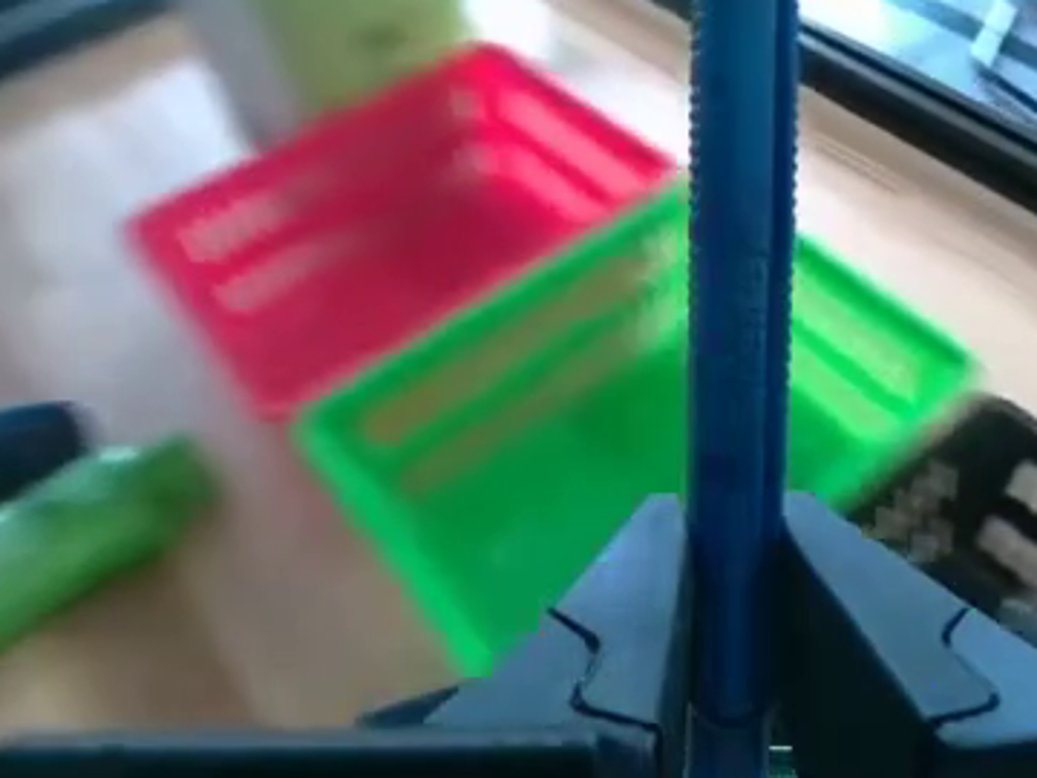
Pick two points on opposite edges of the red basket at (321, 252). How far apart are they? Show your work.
True size ≈ 14.7 cm
Edge pixels: (199, 324), (570, 95)
Apparent size = √((570 − 199)² + (324 − 95)²) = 436 px
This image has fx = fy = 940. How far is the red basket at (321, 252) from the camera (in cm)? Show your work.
Depth = focal length × true size ÷ apparent size = 940 × 14.7 ÷ 436 = 31.7 cm
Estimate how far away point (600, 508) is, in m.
0.29
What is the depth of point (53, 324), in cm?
35.5
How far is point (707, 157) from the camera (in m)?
0.08
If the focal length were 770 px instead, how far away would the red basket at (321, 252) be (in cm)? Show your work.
Depth = focal length × true size ÷ apparent size = 770 × 14.7 ÷ 436 = 26.0 cm
